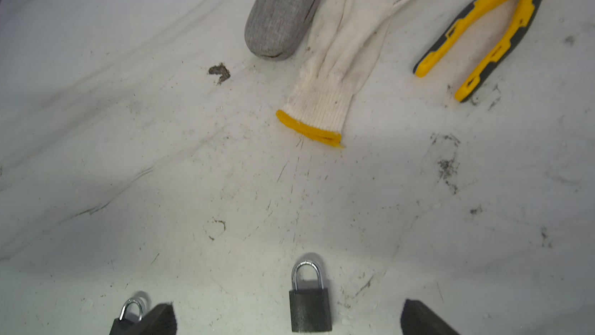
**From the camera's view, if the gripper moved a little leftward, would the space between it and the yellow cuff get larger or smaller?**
larger

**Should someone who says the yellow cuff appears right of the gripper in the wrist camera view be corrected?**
no

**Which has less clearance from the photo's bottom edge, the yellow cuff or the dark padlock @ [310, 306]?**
the dark padlock

